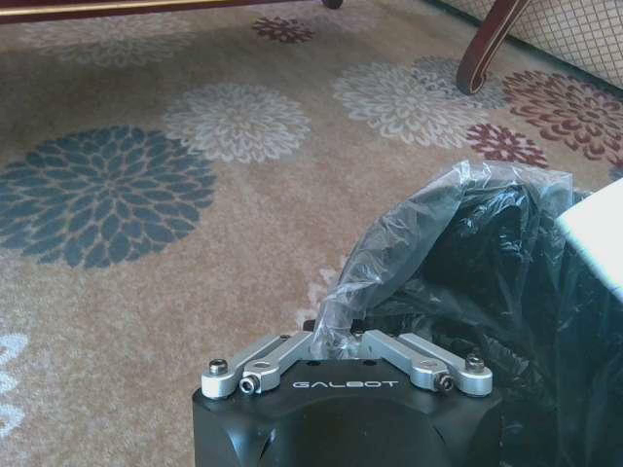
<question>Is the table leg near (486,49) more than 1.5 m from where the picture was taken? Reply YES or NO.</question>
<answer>NO.</answer>
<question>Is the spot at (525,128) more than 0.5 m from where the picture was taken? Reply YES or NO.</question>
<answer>YES.</answer>
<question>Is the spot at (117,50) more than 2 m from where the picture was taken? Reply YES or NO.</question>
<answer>NO.</answer>
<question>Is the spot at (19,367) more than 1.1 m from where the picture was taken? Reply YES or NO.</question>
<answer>NO.</answer>
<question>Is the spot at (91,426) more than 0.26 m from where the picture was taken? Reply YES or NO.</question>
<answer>YES.</answer>
